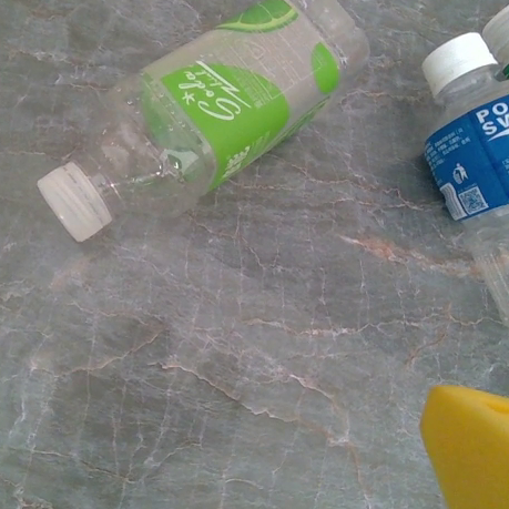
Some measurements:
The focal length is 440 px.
To hold on to the blue-labelled bottle near 491,149 with a single half-width crop, which side should I cut away, right or left?
left

Put a dot at the midpoint of the blue-labelled bottle near 491,149 and the white-labelled bottle near 191,120: is the white-labelled bottle near 191,120 to the dot's right or left?
left

